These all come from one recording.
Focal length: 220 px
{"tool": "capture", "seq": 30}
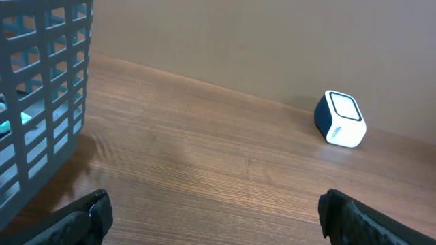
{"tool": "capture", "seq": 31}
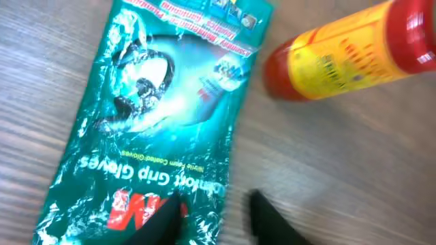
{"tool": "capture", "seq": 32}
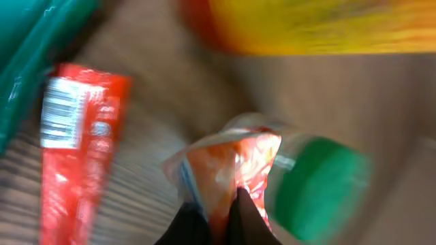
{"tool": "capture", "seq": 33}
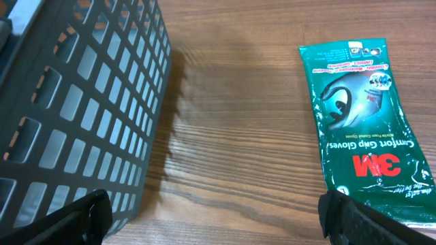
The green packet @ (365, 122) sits 325 mm from the camera.
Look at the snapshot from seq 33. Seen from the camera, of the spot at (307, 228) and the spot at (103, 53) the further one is the spot at (307, 228).
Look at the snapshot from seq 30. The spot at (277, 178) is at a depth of 375 mm.
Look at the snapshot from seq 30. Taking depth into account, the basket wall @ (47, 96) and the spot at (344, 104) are 571 mm apart.
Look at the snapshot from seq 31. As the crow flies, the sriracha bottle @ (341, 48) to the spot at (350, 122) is 163 mm.
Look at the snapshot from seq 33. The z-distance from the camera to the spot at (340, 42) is 381 mm.
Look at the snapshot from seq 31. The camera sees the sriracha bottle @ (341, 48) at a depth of 146 mm.
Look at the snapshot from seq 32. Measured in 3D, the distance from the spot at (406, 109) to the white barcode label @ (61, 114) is 624 mm.
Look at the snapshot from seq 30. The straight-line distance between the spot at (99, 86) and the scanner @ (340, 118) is 537 mm.
